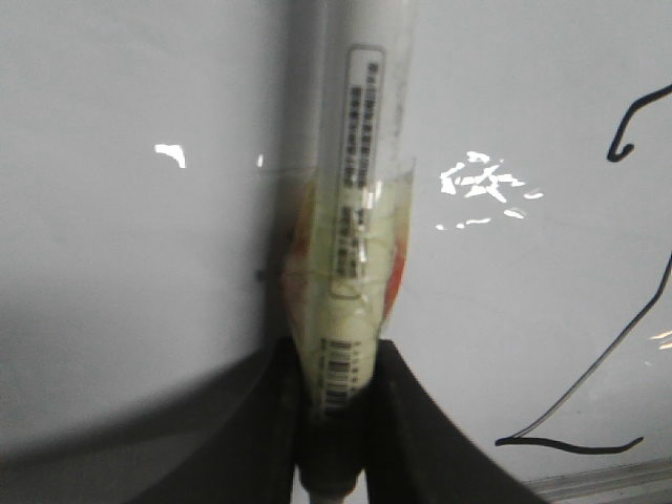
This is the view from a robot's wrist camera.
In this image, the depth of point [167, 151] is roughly 10.3 centimeters.
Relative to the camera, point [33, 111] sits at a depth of 9.5 centimeters.
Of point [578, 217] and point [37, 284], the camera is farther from point [578, 217].
